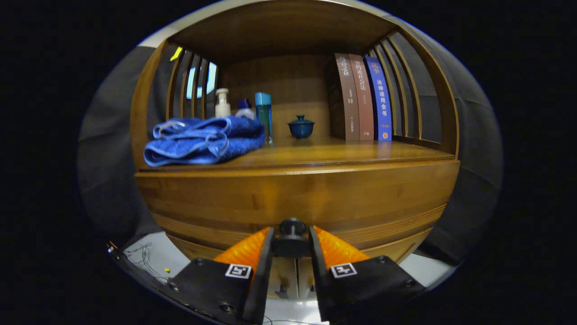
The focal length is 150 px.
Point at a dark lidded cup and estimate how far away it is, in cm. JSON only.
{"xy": [301, 126], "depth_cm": 35.5}
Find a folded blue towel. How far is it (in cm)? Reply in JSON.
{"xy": [202, 140], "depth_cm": 15.9}
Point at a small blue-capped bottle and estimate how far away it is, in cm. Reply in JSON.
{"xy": [244, 108], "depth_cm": 34.8}
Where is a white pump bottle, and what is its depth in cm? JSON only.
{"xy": [222, 103], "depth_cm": 32.6}
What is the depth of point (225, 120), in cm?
17.3
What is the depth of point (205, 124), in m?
0.181
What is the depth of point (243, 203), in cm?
13.7
